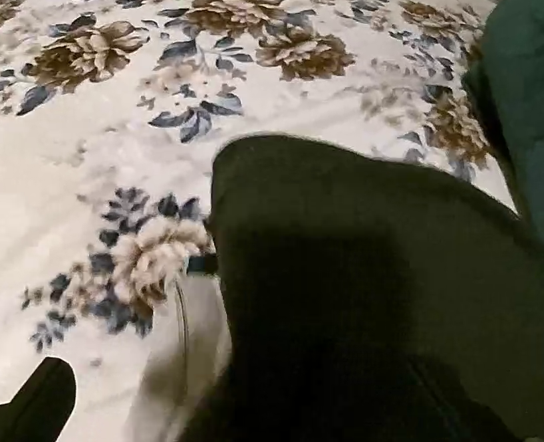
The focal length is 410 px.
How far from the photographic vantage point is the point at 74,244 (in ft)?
1.138

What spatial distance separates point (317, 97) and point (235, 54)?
0.128 meters

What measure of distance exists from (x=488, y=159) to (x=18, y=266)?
22.10 inches

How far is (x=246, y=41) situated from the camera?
527 mm

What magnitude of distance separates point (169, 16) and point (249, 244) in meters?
0.508

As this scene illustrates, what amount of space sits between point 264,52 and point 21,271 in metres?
0.402

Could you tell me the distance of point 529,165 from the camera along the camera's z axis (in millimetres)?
410

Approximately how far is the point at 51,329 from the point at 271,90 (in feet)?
1.186

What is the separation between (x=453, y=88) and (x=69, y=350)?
23.31 inches

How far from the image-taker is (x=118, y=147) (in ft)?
1.345

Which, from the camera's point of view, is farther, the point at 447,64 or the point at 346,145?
the point at 447,64

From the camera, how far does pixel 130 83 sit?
0.462 meters

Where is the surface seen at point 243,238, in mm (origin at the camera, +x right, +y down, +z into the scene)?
(-12, 8, 178)

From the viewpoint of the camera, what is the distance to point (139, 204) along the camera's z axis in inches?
14.97

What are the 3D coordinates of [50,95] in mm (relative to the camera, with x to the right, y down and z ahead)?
(-273, -161, 438)

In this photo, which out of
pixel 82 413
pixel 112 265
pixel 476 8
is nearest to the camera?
pixel 82 413

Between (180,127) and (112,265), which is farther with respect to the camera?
(180,127)

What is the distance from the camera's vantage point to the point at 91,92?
0.448 m

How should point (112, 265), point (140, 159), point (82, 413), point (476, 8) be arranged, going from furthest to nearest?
point (476, 8)
point (140, 159)
point (112, 265)
point (82, 413)

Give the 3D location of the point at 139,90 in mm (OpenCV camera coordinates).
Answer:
(-158, -160, 458)

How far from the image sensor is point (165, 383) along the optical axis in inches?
11.86

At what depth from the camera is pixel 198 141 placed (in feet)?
1.405

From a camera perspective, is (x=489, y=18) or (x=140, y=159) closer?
(x=140, y=159)
